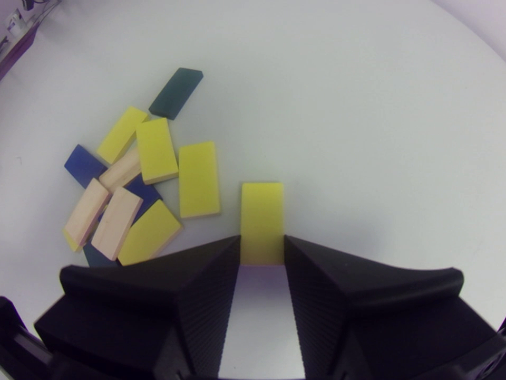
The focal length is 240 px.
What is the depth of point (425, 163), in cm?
12.8
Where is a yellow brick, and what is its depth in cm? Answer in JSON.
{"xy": [261, 230], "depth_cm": 12.2}
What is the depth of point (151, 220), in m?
0.117
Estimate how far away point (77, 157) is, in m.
0.136
